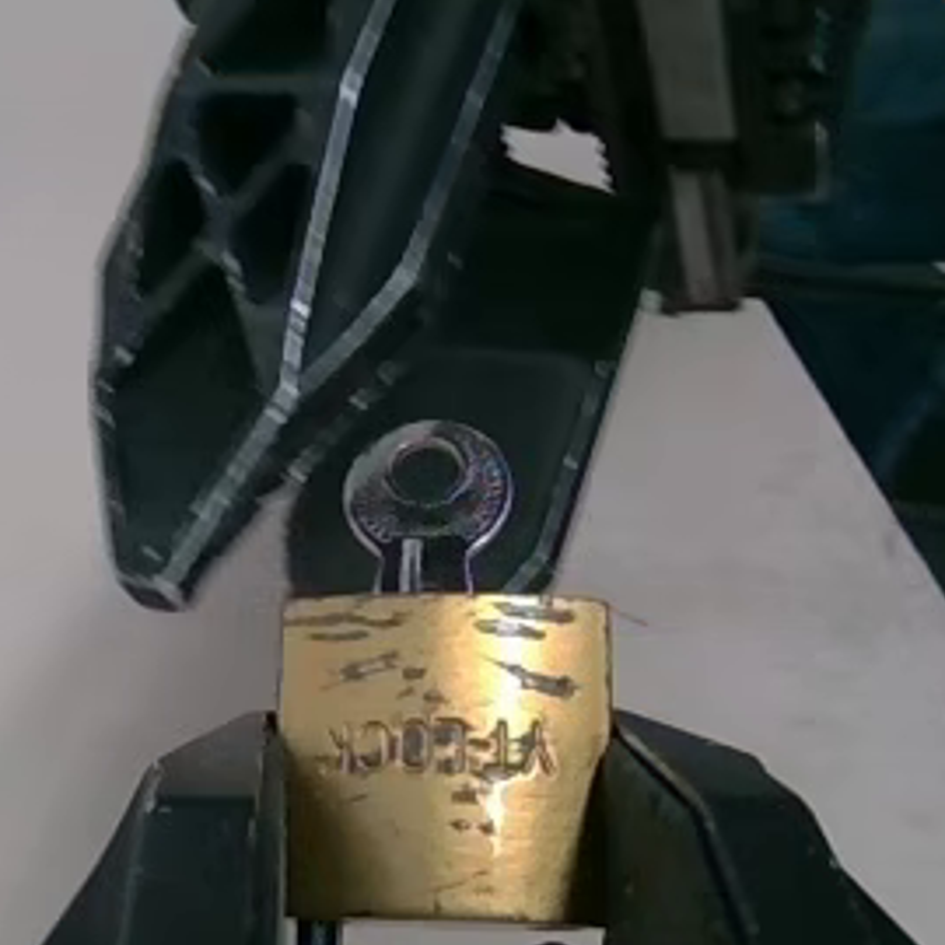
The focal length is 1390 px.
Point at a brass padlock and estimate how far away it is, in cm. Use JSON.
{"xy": [439, 754], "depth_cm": 9.6}
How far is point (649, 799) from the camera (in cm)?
8.8
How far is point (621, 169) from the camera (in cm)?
14.3
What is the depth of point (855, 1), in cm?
13.6
